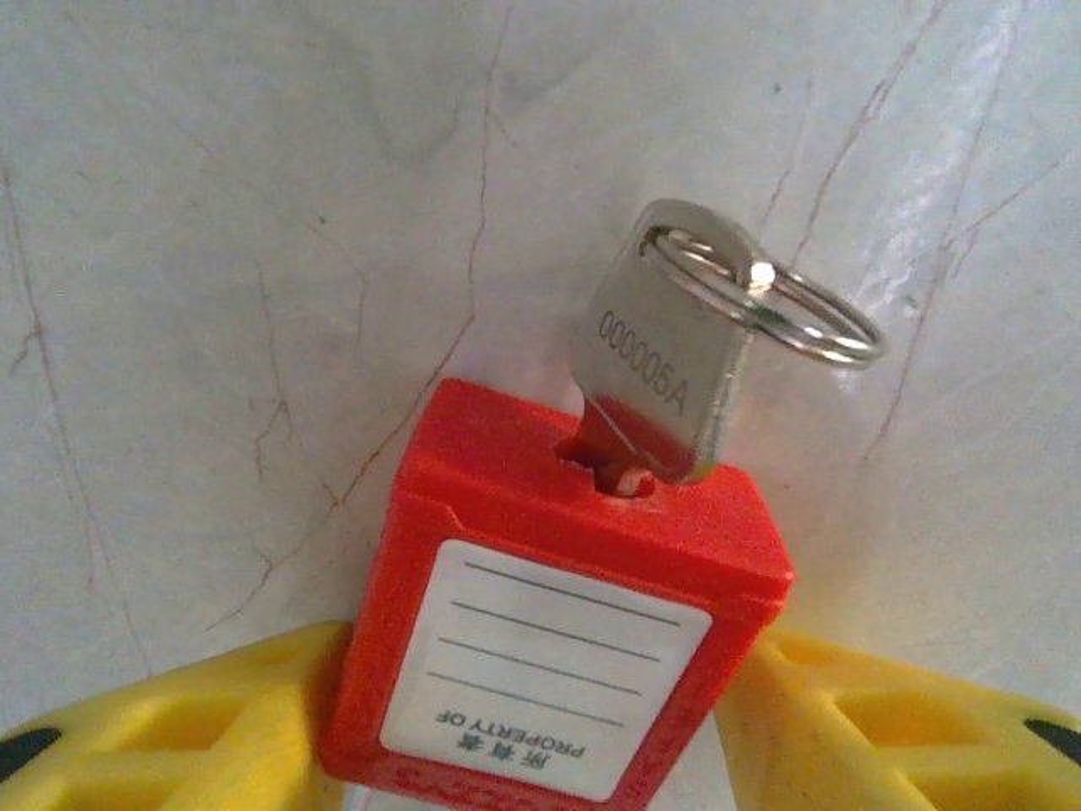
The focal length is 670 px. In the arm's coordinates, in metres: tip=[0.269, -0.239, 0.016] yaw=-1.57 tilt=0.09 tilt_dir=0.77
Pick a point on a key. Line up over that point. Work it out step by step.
Key: pixel (678, 311)
Going straight down, the gripper lands at: (536, 658)
Offset right in the picture ≈ 0.013 m
Offset up in the picture ≈ 0.054 m
Picture right, in the arm's axes = (cos(yaw), sin(yaw)) = (cos(-1.57), sin(-1.57)) = (0.001, -1.000)
Picture up, in the arm's axes = (-sin(yaw), cos(yaw)) = (1.000, 0.001)
Move = offset right × picture right + offset up × picture up = 0.013 × (0.001, -1.000) + 0.054 × (1.000, 0.001) = (0.054, -0.013) m
Target = tip + move = (0.269, -0.239) + (0.054, -0.013) = (0.323, -0.252) m
Length of the move = √(0.054² + (-0.013)²) = 0.056 m
Lined up before the move (within 0.02 m)? 0.056 ≥ 0.02, so no
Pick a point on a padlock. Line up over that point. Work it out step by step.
Padlock: pixel (558, 625)
Going straight down, the gripper lands at: (536, 658)
Offset right in the picture ≈ 0.003 m
Offset up in the picture ≈ 0.024 m
Picture right, in the arm's axes = (cos(yaw), sin(yaw)) = (cos(-1.57), sin(-1.57)) = (0.001, -1.000)
Picture up, in the arm's axes = (-sin(yaw), cos(yaw)) = (1.000, 0.001)
Move = offset right × picture right + offset up × picture up = 0.003 × (0.001, -1.000) + 0.024 × (1.000, 0.001) = (0.024, -0.003) m
Target = tip + move = (0.269, -0.239) + (0.024, -0.003) = (0.293, -0.242) m
Length of the move = √(0.024² + (-0.003)²) = 0.024 m
Lined up before the move (within 0.02 m)? 0.024 ≥ 0.02, so no
